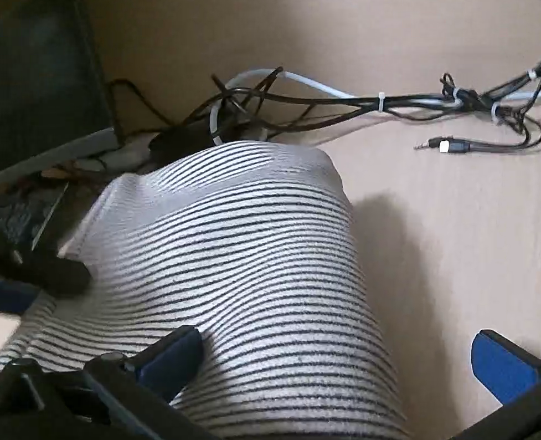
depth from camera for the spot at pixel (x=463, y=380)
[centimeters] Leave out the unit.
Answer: 15.1
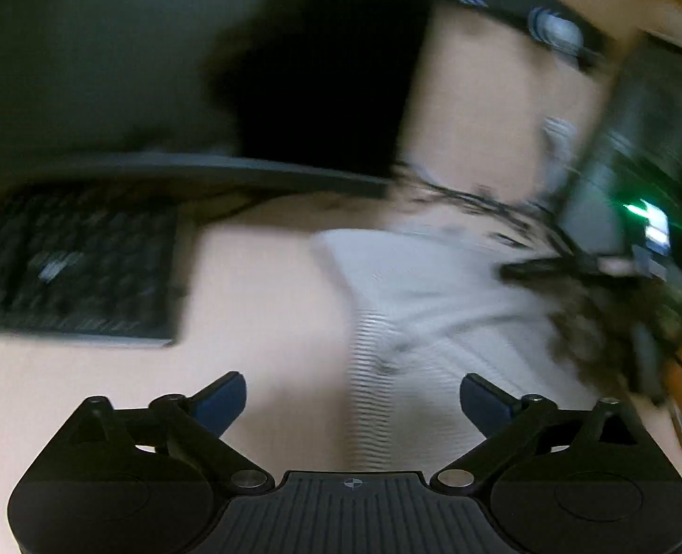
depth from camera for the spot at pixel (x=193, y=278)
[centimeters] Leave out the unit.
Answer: 30.2
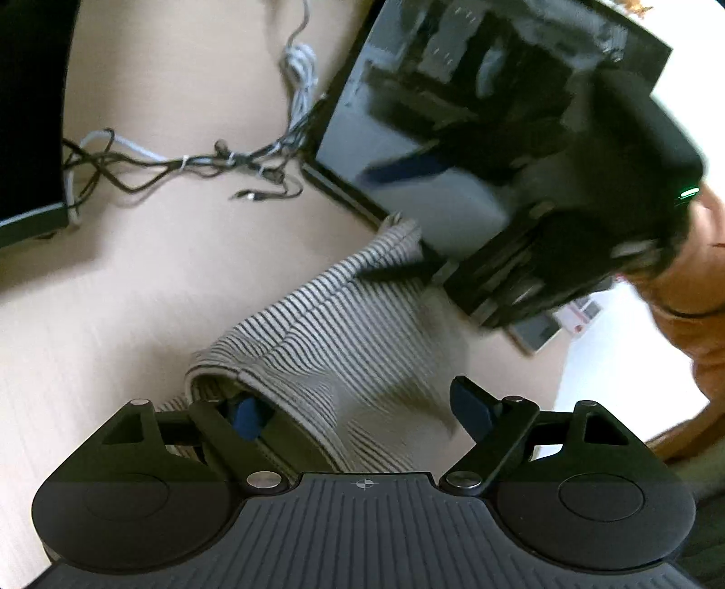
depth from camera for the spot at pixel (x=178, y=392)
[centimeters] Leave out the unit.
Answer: 20.1
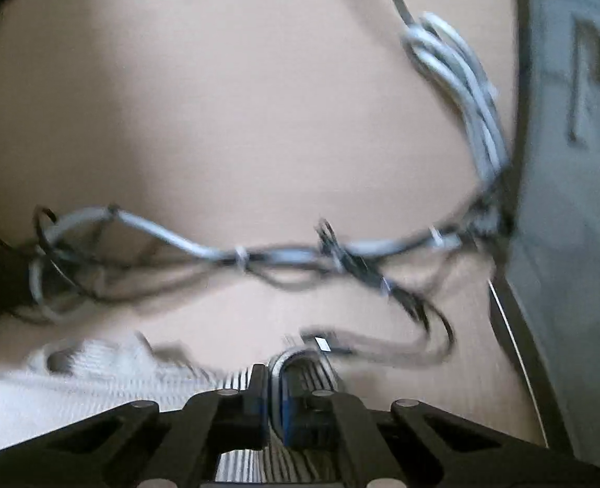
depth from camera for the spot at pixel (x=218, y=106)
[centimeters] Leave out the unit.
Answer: 28.8
